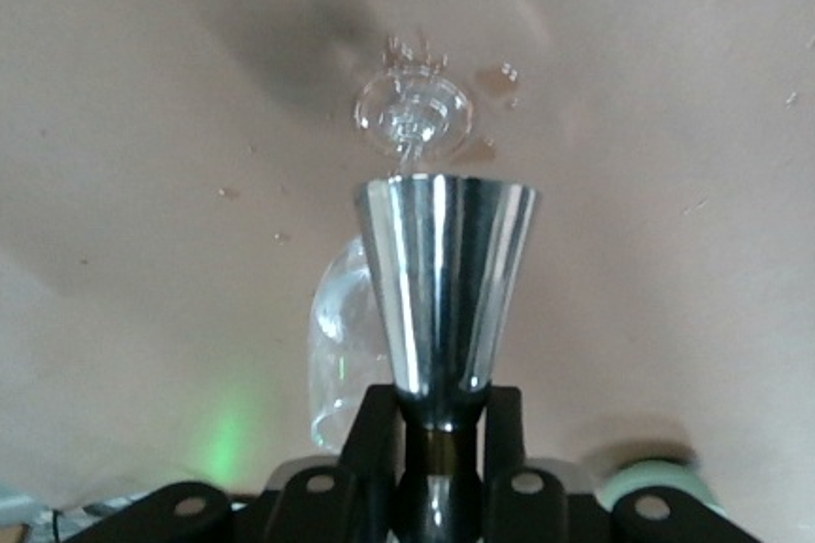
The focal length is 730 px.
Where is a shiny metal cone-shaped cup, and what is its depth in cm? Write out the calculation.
Location: (446, 238)
Opposite edges: (446, 176), (446, 428)
Size in the image = 428 - 176 = 252 px
Physical size ~ 5.2 cm
Depth = focal length * physical size / size in the image = 730 * 5.2 / 252 = 15.1 cm
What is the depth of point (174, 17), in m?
0.38
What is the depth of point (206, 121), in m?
0.43
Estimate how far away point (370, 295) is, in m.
0.30
